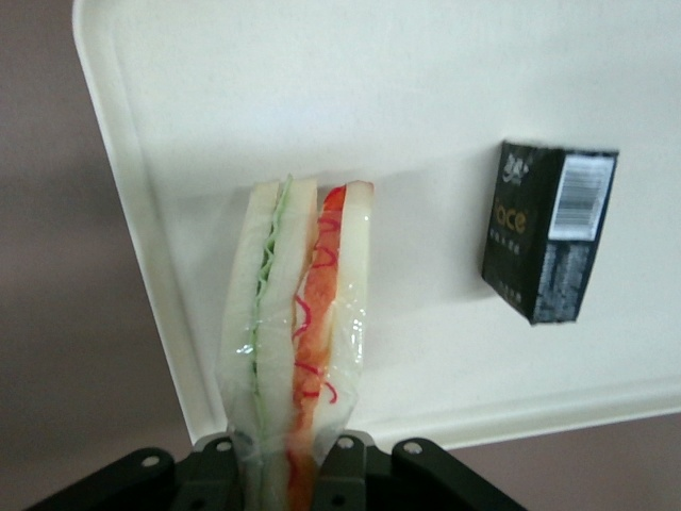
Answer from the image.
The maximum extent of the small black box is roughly 77mm.
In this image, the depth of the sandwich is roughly 124mm.
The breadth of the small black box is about 52mm.
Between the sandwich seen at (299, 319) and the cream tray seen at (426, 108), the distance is 129mm.
